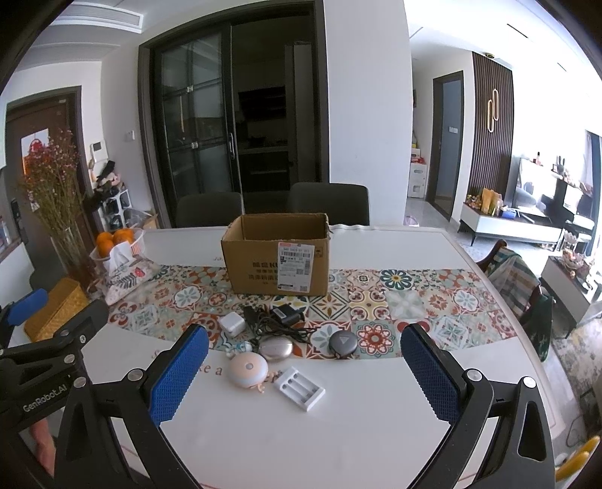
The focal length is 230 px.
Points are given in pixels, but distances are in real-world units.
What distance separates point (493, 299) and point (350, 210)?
71.0cm

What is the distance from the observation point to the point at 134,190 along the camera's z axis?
170.8 cm

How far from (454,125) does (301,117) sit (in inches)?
113.34

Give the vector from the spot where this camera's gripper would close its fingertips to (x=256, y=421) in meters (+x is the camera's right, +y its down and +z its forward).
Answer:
(-0.076, 0.220, 0.166)

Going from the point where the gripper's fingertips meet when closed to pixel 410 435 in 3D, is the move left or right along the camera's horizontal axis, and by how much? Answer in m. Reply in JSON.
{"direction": "right", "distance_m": 0.164}

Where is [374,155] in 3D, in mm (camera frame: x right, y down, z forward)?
(495, -734, 1476)

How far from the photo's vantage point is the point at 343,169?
1551 millimetres

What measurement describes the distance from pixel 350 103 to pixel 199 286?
144.7 centimetres

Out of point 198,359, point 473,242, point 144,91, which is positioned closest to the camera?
point 198,359

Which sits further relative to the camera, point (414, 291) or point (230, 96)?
point (230, 96)

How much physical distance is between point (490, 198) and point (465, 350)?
2.430 m

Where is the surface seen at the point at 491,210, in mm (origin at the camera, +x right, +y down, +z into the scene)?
(2111, -544, 1937)

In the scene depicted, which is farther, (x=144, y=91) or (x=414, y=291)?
(x=144, y=91)

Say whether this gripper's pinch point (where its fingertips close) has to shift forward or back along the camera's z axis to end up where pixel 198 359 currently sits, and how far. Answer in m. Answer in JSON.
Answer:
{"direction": "back", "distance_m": 0.035}

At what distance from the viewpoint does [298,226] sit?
0.604 m

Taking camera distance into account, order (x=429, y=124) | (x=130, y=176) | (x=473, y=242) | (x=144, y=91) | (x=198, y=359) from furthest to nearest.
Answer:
(x=429, y=124) > (x=473, y=242) > (x=130, y=176) > (x=144, y=91) > (x=198, y=359)

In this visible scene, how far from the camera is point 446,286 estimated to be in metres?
0.547

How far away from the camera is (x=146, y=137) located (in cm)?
145.3

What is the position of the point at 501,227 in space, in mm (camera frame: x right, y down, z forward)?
(2313, -368, 1967)

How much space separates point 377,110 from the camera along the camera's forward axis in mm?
1292

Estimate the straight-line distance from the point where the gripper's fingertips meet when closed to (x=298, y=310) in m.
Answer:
0.390

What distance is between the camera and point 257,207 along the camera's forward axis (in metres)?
3.063

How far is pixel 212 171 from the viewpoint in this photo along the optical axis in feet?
5.755

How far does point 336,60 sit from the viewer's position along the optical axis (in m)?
1.115

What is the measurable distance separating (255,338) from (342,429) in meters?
0.249

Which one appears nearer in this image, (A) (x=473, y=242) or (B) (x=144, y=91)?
(B) (x=144, y=91)

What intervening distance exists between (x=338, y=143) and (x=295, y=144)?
0.403 metres
